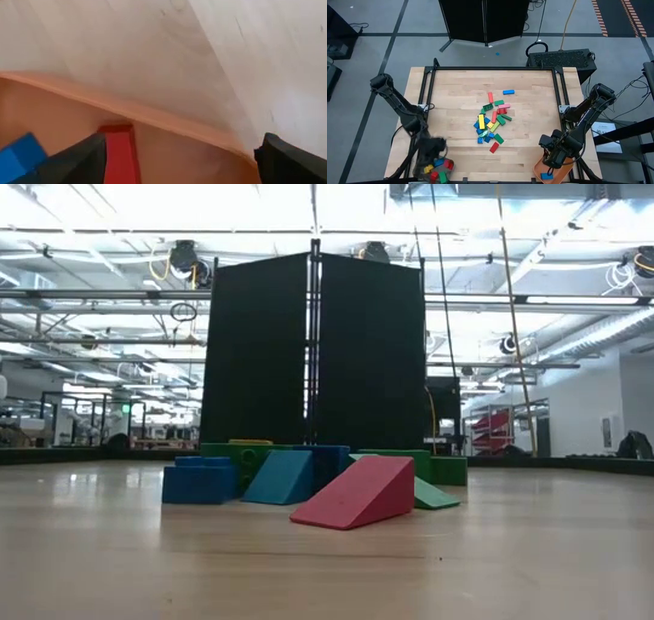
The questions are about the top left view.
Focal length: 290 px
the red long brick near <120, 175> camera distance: 20.3 centimeters
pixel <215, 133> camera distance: 18.0 centimeters
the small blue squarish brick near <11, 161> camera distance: 18.8 centimeters
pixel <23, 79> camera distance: 15.4 centimeters
